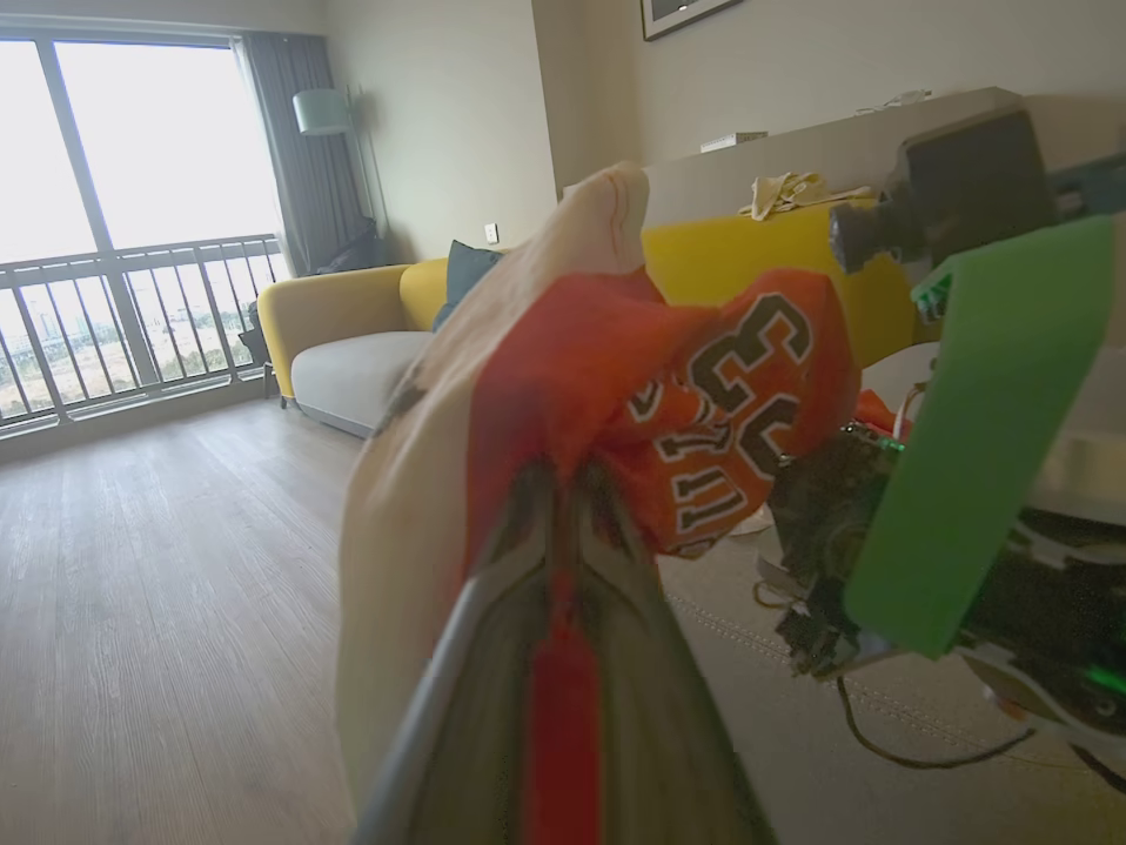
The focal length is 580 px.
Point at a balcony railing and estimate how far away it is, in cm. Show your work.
Pixel: (21, 342)
Edge pixels: (67, 257), (88, 408)
Span in pixels = sqrt((88 - 67)^2 + (408 - 257)^2) = 152 px
Real span ≈ 78.4 cm
Distance = focal length * real span / span in pixels = 580 * 78.4 / 152 = 299.2 cm
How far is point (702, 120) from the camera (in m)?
2.038
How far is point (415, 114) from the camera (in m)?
2.857
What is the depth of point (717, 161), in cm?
172.5
